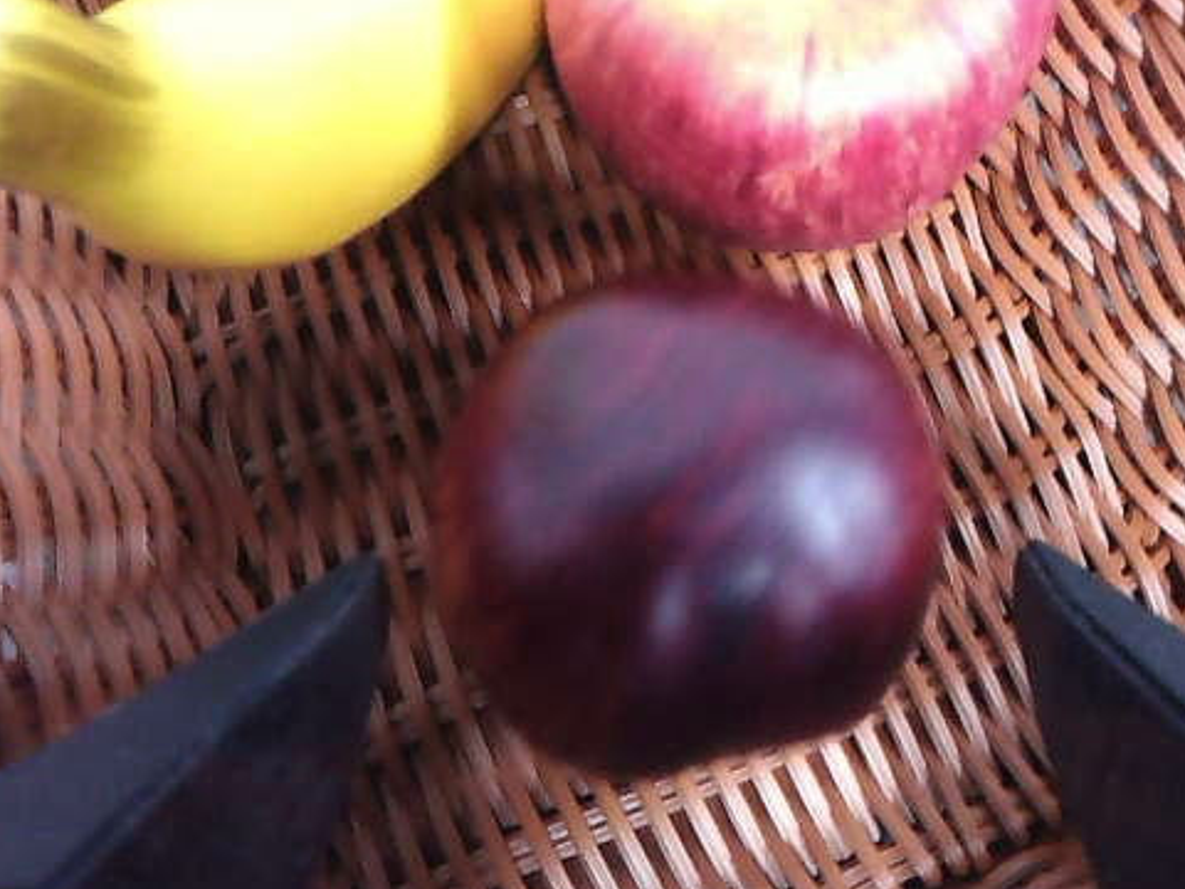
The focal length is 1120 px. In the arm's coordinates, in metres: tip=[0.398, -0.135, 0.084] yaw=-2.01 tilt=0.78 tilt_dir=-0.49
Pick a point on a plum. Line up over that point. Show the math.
Plum: at (690, 519)
Where the gripper would land: (713, 579)
Error right in the picture ≈ -0.003 m
Error up in the picture ≈ 0.003 m
Picture right, in the arm's axes = (cos(yaw), sin(yaw)) = (cos(-2.01), sin(-2.01)) = (-0.425, -0.905)
Picture up, in the arm's axes = (-sin(yaw), cos(yaw)) = (0.905, -0.425)
Move = error right × picture right + error up × picture up = -0.003 × (-0.425, -0.905) + 0.003 × (0.905, -0.425) = (0.004, 0.001) m
Target = tip + move = (0.398, -0.135) + (0.004, 0.001) = (0.402, -0.134) m
Length of the move = √(0.004² + 0.001²) = 0.004 m
Already lined up (within 0.02 m)? 0.004 < 0.02, so yes
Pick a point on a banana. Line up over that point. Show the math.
Banana: at (267, 87)
Where the gripper would land: (713, 579)
Error right in the picture ≈ -0.051 m
Error up in the picture ≈ 0.051 m
Picture right, in the arm's axes = (cos(yaw), sin(yaw)) = (cos(-2.01), sin(-2.01)) = (-0.425, -0.905)
Picture up, in the arm's axes = (-sin(yaw), cos(yaw)) = (0.905, -0.425)
Move = error right × picture right + error up × picture up = -0.051 × (-0.425, -0.905) + 0.051 × (0.905, -0.425) = (0.068, 0.024) m
Target = tip + move = (0.398, -0.135) + (0.068, 0.024) = (0.466, -0.111) m
Length of the move = √(0.068² + 0.024²) = 0.072 m
Already lined up (within 0.02 m)? 0.072 ≥ 0.02, so no
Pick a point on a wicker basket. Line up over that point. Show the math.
Wicker basket: at (1183, 285)
Where the gripper would land: (713, 579)
Error right in the picture ≈ 0.070 m
Error up in the picture ≈ 0.046 m
Picture right, in the arm's axes = (cos(yaw), sin(yaw)) = (cos(-2.01), sin(-2.01)) = (-0.425, -0.905)
Picture up, in the arm's axes = (-sin(yaw), cos(yaw)) = (0.905, -0.425)
Move = error right × picture right + error up × picture up = 0.070 × (-0.425, -0.905) + 0.046 × (0.905, -0.425) = (0.012, -0.083) m
Target = tip + move = (0.398, -0.135) + (0.012, -0.083) = (0.410, -0.218) m
Length of the move = √(0.012² + (-0.083)²) = 0.084 m
Already lined up (within 0.02 m)? 0.084 ≥ 0.02, so no
